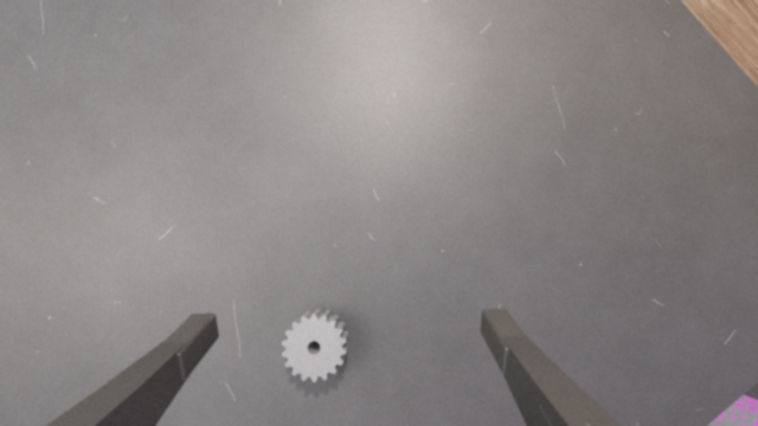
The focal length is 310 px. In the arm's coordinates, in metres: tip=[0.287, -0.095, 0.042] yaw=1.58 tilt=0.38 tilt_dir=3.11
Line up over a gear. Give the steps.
Gear: at (310, 354)
Spot straight below the gripper: (362, 284)
Error right in the image: about -0.035 m
Error up in the image: about -0.046 m
Image right, in the arm's axes = (cos(yaw), sin(yaw)) = (cos(1.58), sin(1.58)) = (-0.009, 1.000)
Image up, in the arm's axes = (-sin(yaw), cos(yaw)) = (-1.000, -0.009)
Move = error right * image right + error up * image up = -0.035 * (-0.009, 1.000) + (-0.046) * (-1.000, -0.009) = (0.046, -0.035) m
Goal = tip + move = (0.287, -0.095) + (0.046, -0.035) = (0.333, -0.130) m
Length of the move = sqrt(0.046^2 + (-0.035)^2) = 0.058 m
Lined up before the move (within 0.02 m)? 0.058 >= 0.02, so no
